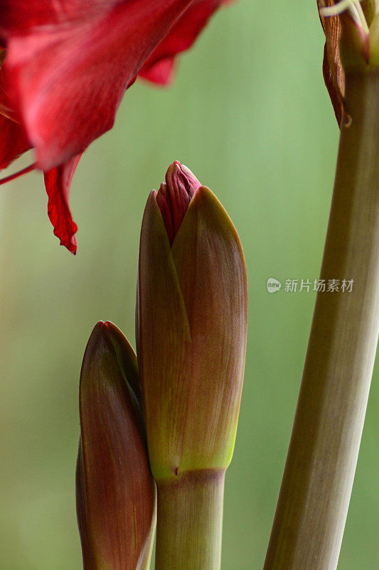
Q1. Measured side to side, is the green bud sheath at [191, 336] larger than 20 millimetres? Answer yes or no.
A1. Yes

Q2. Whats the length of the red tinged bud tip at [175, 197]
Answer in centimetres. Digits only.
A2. 2.4

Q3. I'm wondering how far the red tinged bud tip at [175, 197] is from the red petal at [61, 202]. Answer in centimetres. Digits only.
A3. 3.8

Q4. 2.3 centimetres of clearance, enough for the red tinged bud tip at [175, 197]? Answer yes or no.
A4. Yes

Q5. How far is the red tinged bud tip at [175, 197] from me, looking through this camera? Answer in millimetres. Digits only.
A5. 274

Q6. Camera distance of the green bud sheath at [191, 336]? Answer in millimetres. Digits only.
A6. 270

